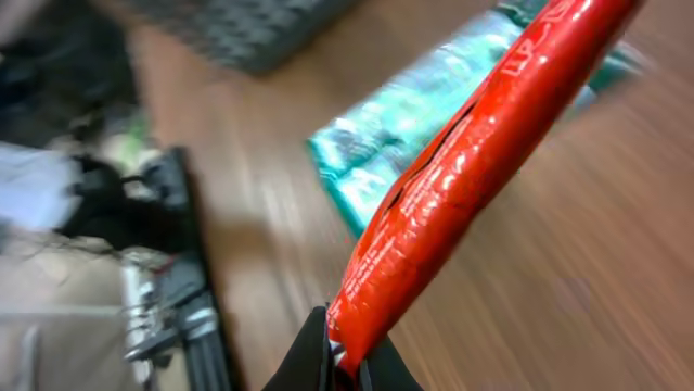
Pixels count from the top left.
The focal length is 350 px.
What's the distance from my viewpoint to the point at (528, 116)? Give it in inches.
2.4
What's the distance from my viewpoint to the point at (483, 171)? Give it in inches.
2.5
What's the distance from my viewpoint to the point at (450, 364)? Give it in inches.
11.9
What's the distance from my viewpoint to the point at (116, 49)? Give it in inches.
62.0
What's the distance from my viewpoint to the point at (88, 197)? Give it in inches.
13.4
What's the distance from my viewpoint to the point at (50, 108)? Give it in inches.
78.7
